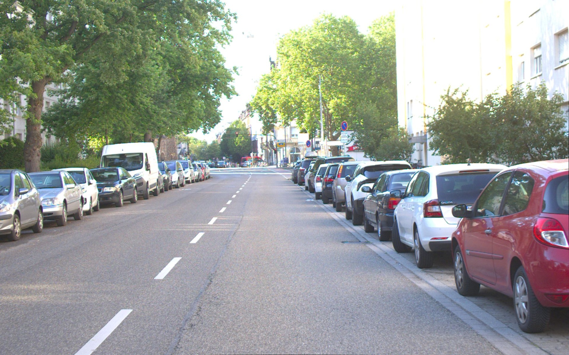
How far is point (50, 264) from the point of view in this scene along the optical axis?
16.1 meters

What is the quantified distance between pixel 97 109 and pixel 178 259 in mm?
47948

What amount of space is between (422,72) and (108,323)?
70103 mm

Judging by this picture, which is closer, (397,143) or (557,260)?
(557,260)

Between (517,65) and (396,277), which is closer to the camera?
(396,277)

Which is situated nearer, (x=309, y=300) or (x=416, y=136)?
(x=309, y=300)

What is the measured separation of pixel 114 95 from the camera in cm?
6161

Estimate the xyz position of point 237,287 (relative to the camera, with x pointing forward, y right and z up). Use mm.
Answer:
(12953, -580, -1444)

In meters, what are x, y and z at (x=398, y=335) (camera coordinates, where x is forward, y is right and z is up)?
(9.34, 1.06, -1.48)

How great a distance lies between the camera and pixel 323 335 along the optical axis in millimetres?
9351

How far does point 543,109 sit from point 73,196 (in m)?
17.4

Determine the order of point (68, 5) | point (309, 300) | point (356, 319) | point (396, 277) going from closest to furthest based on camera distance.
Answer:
point (356, 319)
point (309, 300)
point (396, 277)
point (68, 5)

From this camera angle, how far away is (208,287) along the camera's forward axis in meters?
13.1

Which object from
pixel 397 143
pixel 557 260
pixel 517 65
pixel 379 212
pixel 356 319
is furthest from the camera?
pixel 397 143

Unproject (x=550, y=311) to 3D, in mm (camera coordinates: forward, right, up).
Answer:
(8622, 2273, -1160)

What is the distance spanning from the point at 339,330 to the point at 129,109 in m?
54.8

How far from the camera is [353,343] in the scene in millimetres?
8889

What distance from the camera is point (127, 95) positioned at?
6177cm

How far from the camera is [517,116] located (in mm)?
36246

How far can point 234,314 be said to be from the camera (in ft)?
35.1

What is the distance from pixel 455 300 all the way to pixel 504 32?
45.2m

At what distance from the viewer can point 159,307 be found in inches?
441

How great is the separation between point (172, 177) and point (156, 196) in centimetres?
1186
